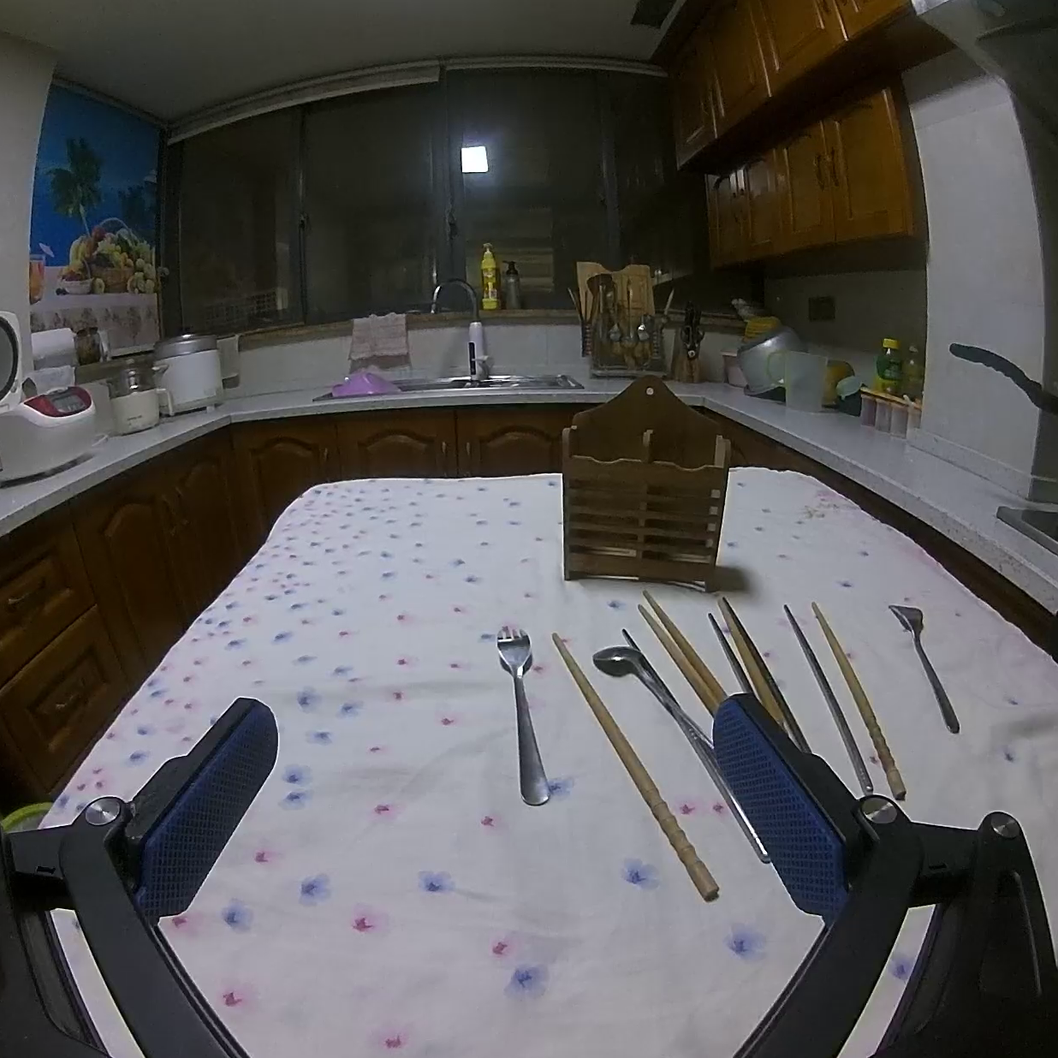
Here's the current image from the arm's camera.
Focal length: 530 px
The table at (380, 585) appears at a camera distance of 480 millimetres.
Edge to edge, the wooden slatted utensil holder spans 144 millimetres.
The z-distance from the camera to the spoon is 358 millimetres.
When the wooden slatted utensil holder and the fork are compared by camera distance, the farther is the wooden slatted utensil holder.
